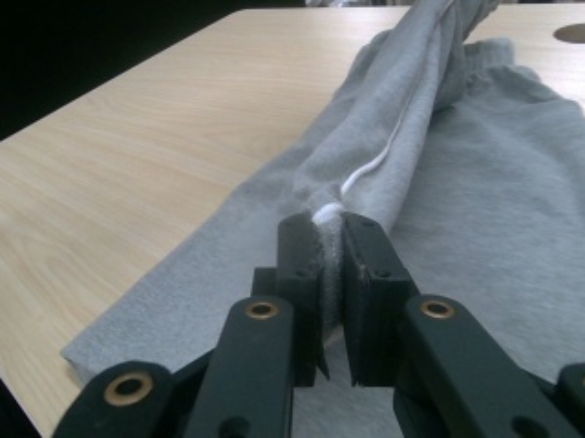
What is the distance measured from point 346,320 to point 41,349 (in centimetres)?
22.4

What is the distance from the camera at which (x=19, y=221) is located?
1.113 ft

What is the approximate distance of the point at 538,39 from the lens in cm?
39.0

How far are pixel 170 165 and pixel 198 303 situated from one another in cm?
16.7

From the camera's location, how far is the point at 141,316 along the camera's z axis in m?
0.234

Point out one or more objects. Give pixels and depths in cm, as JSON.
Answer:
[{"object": "bench", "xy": [128, 137], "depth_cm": 41.2}, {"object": "garment", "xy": [494, 183], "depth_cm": 25.6}]

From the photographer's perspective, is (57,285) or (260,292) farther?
(57,285)

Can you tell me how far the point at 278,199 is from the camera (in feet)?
0.912

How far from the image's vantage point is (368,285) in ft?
0.252

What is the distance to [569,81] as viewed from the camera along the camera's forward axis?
32.5 centimetres

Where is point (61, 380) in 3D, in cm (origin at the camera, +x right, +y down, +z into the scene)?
(-12.8, 8.9, 21.6)

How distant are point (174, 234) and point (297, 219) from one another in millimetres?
196

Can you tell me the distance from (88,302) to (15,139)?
1.089 ft

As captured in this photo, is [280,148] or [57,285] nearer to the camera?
[57,285]

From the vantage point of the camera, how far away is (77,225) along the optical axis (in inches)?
12.53

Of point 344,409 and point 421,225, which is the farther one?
point 421,225

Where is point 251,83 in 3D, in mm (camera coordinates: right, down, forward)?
(-47, -154, 447)

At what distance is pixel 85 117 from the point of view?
47.5cm
